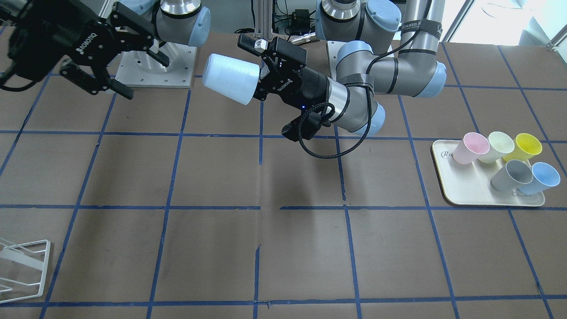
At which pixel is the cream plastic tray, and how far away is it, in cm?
(469, 184), 91.4 cm
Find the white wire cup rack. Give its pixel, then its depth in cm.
(34, 255), 75.6 cm
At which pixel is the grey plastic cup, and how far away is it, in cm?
(510, 177), 85.8 cm
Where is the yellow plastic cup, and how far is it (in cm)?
(526, 145), 93.2 cm
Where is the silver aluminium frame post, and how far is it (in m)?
(263, 15), 1.109 m
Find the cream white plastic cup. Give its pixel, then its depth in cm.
(500, 144), 93.1 cm
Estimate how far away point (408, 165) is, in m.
0.942
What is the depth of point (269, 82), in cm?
54.1
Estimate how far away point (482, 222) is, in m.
0.865
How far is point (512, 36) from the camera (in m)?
2.721
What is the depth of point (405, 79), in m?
0.627
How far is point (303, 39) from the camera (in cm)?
117.7
